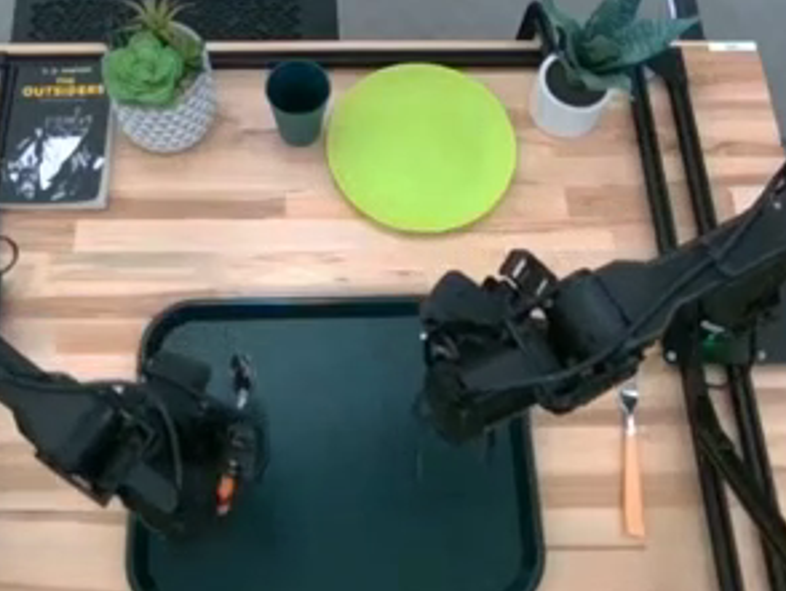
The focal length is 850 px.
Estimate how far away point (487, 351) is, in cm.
65.2
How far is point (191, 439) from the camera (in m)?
0.824
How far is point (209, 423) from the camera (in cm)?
84.7
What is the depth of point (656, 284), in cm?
60.7
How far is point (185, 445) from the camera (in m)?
0.817
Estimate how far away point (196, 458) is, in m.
0.838
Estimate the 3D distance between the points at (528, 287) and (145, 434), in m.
0.365
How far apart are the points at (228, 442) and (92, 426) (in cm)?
15.8
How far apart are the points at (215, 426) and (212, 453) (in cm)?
2.7
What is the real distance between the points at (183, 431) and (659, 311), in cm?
45.4
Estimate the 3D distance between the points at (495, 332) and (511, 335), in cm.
7.6
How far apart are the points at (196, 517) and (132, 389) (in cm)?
20.5
